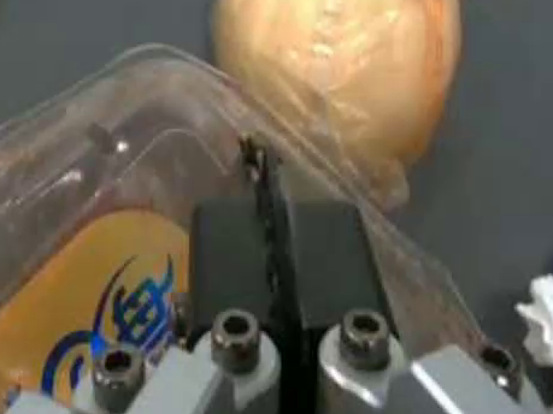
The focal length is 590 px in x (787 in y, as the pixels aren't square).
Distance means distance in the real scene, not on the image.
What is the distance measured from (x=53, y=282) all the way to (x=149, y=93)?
2.46 inches

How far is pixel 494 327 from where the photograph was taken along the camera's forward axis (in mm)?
167

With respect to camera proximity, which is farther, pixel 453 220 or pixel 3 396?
pixel 453 220

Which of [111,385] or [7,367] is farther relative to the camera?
[7,367]

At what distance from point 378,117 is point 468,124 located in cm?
5.7

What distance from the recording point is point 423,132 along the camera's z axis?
0.574ft

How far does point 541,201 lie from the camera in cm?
19.5

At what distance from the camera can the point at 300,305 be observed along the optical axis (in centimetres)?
10.2

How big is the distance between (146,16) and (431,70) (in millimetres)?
106

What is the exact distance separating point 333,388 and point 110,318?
0.057m

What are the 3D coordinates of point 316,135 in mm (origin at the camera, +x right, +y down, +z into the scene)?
(11, -15, 168)

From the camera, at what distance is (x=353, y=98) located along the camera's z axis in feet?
0.532

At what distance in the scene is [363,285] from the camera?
108mm

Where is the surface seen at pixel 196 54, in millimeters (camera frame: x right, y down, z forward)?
(-28, -41, 206)

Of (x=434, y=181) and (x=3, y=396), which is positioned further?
(x=434, y=181)

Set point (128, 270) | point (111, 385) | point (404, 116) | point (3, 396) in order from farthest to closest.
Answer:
point (404, 116) > point (128, 270) > point (3, 396) > point (111, 385)

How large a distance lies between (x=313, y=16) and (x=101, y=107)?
0.066 metres

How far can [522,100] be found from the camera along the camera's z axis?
0.718 feet

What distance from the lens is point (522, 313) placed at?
0.521 feet

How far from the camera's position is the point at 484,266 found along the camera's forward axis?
0.582 feet

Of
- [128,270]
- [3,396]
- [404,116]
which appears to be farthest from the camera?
[404,116]

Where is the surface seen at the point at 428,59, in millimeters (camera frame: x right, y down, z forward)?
(42, -31, 167)

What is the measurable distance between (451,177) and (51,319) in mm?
129
